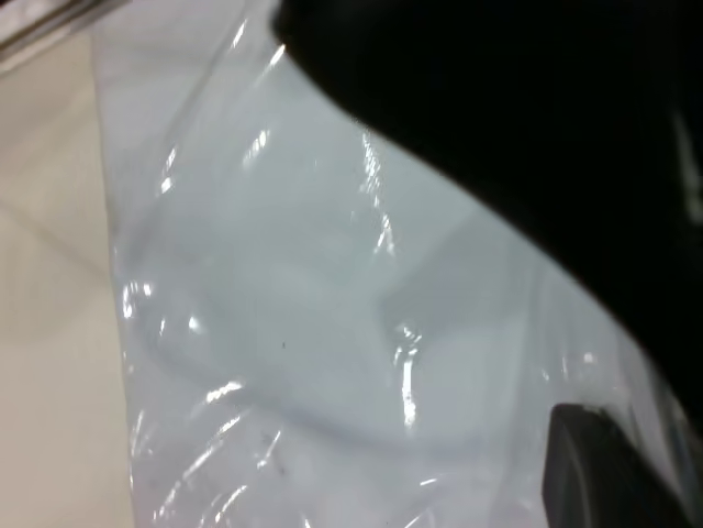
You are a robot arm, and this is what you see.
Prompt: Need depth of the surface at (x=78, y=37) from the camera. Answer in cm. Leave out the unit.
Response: 32.4

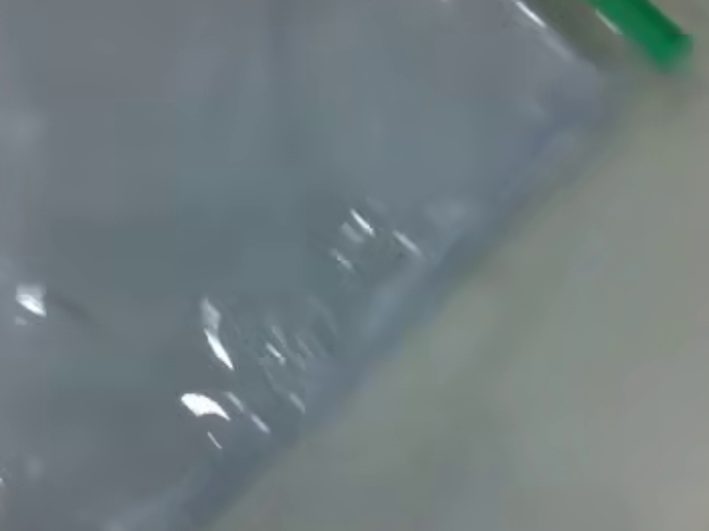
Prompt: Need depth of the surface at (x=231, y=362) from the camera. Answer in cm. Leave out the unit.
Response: 34.2

